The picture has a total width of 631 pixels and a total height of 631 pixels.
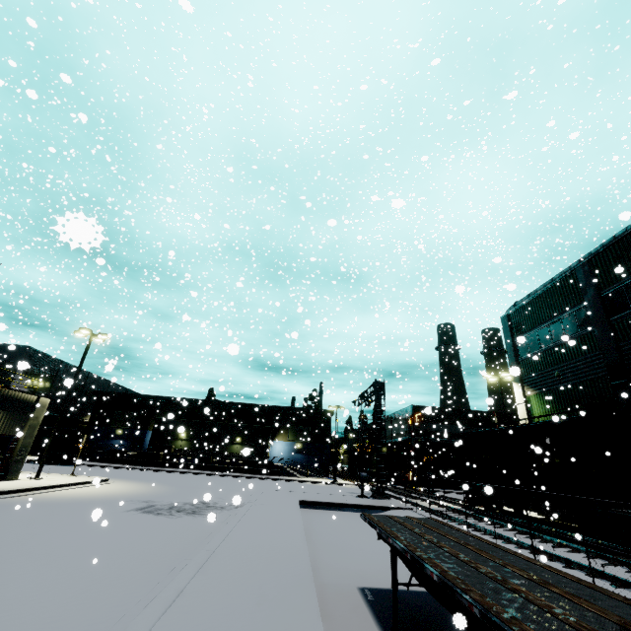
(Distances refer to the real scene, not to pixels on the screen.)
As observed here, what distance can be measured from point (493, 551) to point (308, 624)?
132 inches

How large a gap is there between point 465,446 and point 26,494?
2614 centimetres

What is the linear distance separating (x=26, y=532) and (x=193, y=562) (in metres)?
6.55

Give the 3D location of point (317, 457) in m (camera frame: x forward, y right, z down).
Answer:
(53.69, 0.42, 24.24)

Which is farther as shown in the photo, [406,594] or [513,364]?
[513,364]

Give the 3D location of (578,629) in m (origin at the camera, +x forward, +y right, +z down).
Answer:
(2.86, 2.38, 2.84)

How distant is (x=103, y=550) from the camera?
8.55m

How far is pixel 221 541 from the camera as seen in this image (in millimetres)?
9164

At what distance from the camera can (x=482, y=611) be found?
3119 millimetres

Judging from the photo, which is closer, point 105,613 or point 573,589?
point 573,589

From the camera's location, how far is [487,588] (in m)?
3.76

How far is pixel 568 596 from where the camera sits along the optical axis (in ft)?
11.9

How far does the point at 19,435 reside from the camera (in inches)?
338

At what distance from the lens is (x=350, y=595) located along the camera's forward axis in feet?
24.3

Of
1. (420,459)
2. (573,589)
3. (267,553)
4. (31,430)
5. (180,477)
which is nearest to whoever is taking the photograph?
(573,589)

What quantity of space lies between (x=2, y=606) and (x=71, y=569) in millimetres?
1978

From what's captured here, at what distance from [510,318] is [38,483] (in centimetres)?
3505

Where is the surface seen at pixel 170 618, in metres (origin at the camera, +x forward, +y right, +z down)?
(4.84, -2.23, 4.65)

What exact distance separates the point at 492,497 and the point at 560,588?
1895cm

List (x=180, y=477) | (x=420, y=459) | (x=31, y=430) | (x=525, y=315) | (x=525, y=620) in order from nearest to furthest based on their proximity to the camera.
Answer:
(x=525, y=620) < (x=31, y=430) < (x=525, y=315) < (x=180, y=477) < (x=420, y=459)

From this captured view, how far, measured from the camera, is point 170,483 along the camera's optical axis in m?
26.4

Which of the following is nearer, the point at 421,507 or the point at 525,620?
the point at 525,620

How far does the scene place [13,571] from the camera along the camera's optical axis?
268 inches
